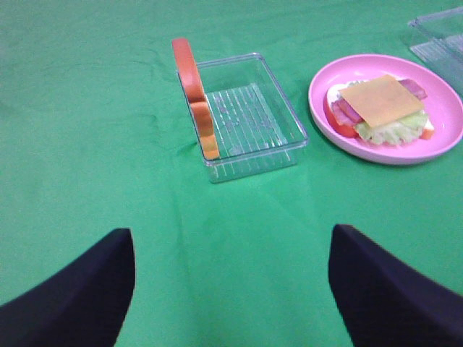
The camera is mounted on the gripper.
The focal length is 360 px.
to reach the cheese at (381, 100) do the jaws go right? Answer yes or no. yes
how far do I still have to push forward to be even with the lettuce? 13.9 inches
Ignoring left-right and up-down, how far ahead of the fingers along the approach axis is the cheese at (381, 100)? 15.2 inches
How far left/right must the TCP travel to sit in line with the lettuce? 9.0 inches to the right
